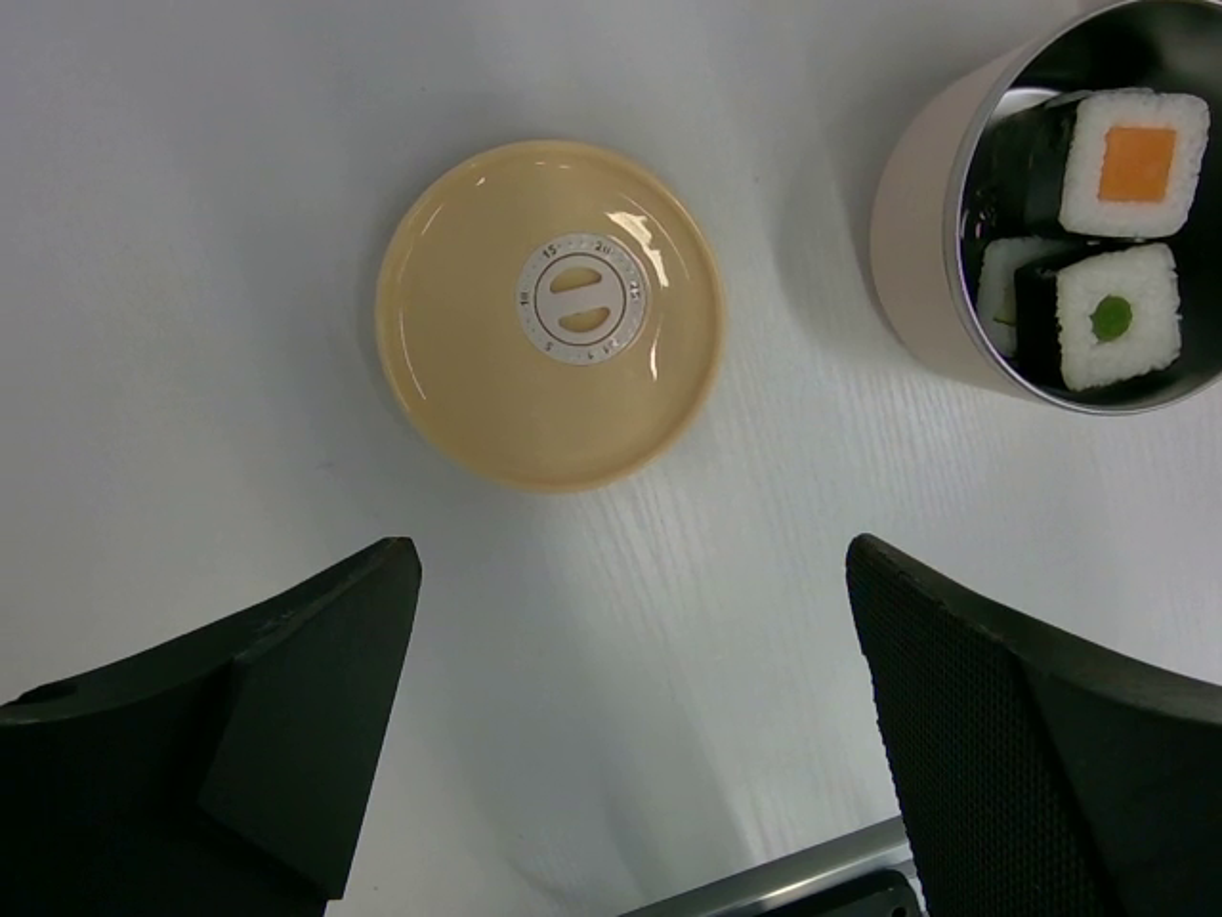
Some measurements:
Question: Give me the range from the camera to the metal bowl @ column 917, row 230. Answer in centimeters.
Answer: 22.6 centimeters, roughly.

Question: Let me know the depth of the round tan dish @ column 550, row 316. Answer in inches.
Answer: 9.8 inches, roughly.

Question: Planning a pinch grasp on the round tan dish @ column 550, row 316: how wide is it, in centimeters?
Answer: Around 11.6 centimeters, I'd say.

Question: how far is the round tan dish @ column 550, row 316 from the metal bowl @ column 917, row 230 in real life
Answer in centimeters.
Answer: It comes to 11.8 centimeters.

